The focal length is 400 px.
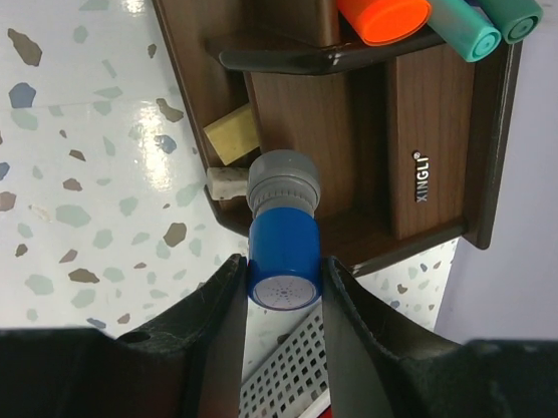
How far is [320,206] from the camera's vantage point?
223mm

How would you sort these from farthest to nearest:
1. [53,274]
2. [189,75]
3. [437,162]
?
[53,274], [189,75], [437,162]

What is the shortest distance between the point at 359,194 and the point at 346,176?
0.047ft

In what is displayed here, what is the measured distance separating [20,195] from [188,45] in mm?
142

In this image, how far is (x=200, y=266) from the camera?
0.32 metres

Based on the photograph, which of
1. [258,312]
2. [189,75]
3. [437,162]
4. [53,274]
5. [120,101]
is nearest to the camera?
[437,162]

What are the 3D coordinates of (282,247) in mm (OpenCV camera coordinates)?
(1, 13, 133)

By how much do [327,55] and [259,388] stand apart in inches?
12.90

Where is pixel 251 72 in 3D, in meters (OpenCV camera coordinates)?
(-0.012, -0.060, 0.175)

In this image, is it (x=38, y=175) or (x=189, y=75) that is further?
(x=38, y=175)

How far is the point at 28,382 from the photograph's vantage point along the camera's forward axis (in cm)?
3.2

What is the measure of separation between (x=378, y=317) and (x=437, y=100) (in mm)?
116

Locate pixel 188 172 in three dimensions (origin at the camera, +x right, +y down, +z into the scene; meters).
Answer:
(-0.063, -0.025, 0.278)

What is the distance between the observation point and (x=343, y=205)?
0.747 ft

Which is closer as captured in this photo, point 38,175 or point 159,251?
point 38,175

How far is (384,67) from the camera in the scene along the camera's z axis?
0.518 ft

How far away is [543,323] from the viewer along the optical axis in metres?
0.37

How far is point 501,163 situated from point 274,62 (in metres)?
0.11

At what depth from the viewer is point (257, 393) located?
0.37 meters

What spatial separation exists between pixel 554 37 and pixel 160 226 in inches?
13.64

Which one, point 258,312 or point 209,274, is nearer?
point 209,274

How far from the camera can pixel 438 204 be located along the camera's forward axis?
7.73 inches

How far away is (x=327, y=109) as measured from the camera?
19.4cm
